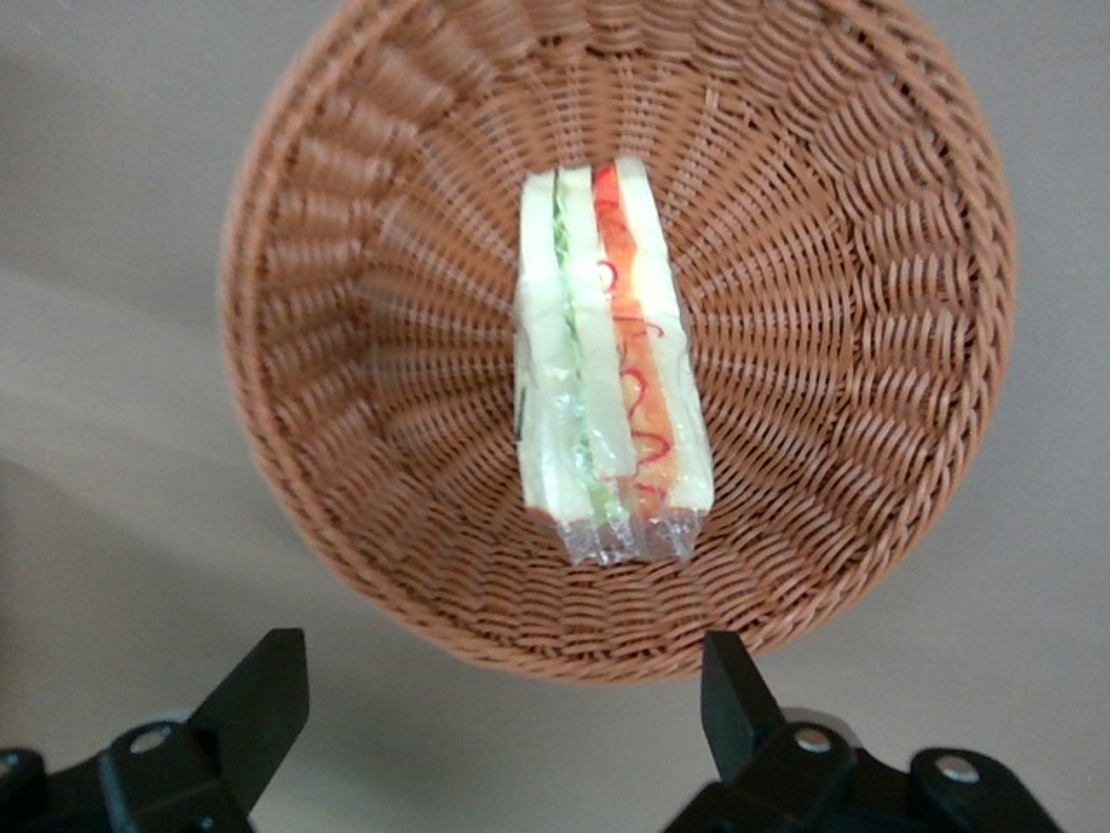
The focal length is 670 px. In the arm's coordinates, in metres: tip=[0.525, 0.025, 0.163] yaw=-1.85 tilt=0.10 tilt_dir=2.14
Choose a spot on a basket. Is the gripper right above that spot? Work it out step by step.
Basket: pixel (810, 139)
Spot straight below the gripper: (554, 453)
Gap right in the image ≈ 0.104 m
Gap up in the image ≈ 0.134 m
Image right, in the arm's axes = (cos(yaw), sin(yaw)) = (cos(-1.85), sin(-1.85)) = (-0.276, -0.961)
Image up, in the arm's axes = (-sin(yaw), cos(yaw)) = (0.961, -0.276)
Move = gap right × image right + gap up × image up = 0.104 × (-0.276, -0.961) + 0.134 × (0.961, -0.276) = (0.100, -0.137) m
New position = tip + move = (0.525, 0.025) + (0.100, -0.137) = (0.625, -0.112) m
Length of the move = √(0.100² + (-0.137)²) = 0.170 m
Lined up (within 0.02 m)? 0.170 ≥ 0.02, so no
